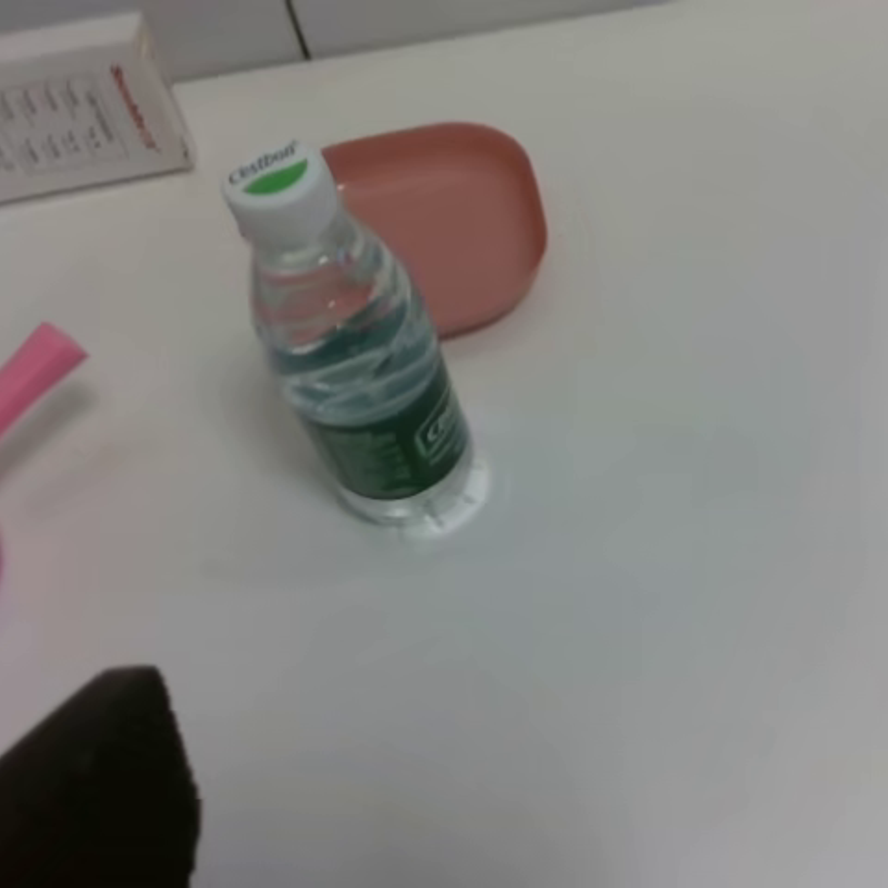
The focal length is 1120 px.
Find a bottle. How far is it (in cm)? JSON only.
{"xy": [341, 319], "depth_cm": 34.1}
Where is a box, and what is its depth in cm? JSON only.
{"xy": [78, 102], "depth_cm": 52.4}
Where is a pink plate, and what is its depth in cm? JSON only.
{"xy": [448, 193], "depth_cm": 53.8}
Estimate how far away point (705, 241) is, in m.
0.503
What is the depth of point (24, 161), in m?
0.544
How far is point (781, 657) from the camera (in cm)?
37.8
